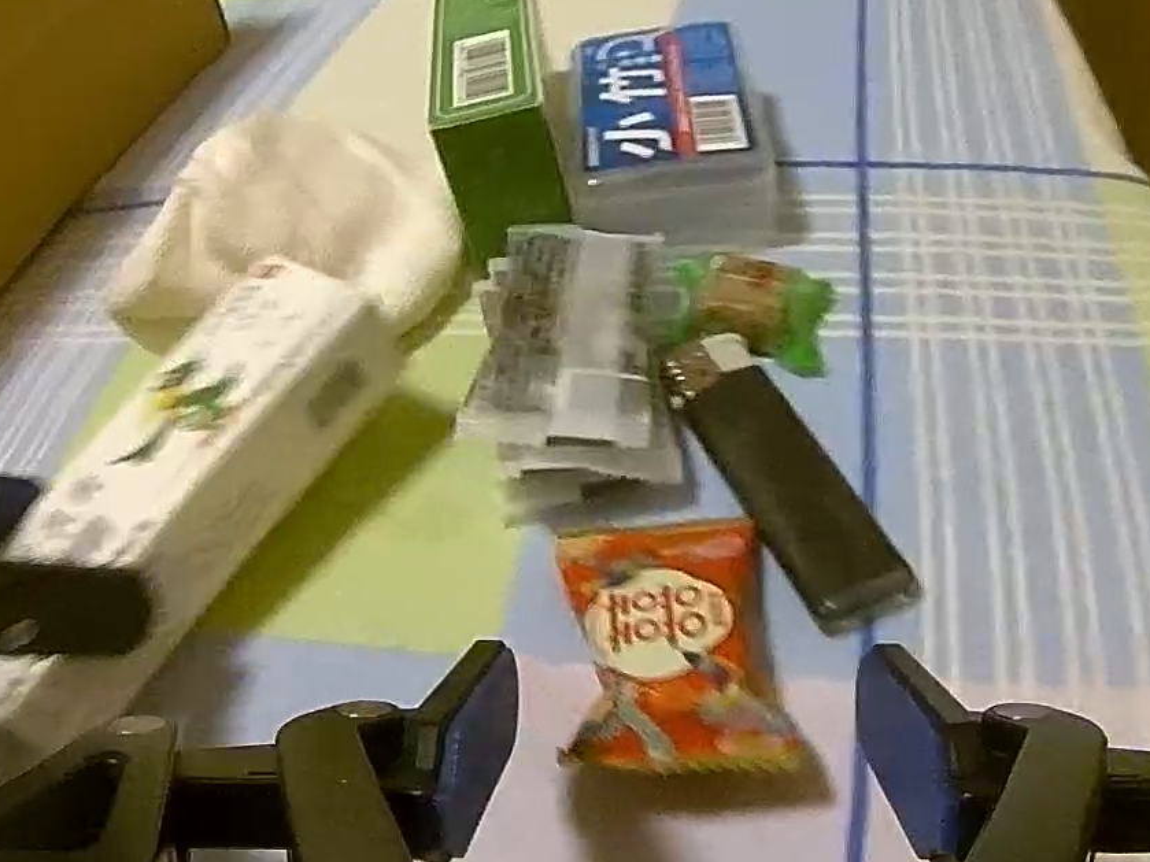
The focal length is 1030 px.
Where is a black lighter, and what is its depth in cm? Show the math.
Location: (812, 520)
Opposite edges: (741, 506), (825, 451)
Span in pixels = √((825 − 741)² + (506 − 451)²) = 100 px
Physical span ≈ 2.2 cm
Depth = focal length × physical span / span in pixels = 1030 × 2.2 / 100 = 22.7 cm
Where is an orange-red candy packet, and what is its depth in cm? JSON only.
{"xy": [659, 599], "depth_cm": 19.2}
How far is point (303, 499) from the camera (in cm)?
24.0
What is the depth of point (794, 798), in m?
0.179
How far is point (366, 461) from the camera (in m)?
0.248
